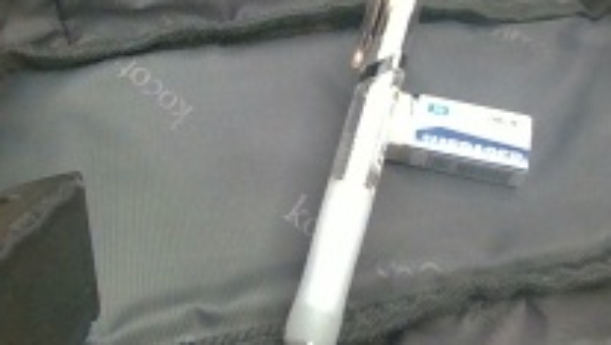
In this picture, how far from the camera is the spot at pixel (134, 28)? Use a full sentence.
The spot at pixel (134, 28) is at a depth of 7.6 in.

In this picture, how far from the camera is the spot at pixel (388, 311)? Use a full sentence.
The spot at pixel (388, 311) is at a depth of 6.0 in.

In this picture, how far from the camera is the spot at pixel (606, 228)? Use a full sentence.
The spot at pixel (606, 228) is at a depth of 6.4 in.

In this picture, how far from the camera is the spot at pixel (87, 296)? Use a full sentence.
The spot at pixel (87, 296) is at a depth of 3.2 in.

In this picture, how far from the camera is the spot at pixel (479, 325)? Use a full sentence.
The spot at pixel (479, 325) is at a depth of 5.9 in.

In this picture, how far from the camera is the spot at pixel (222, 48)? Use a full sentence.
The spot at pixel (222, 48) is at a depth of 7.6 in.

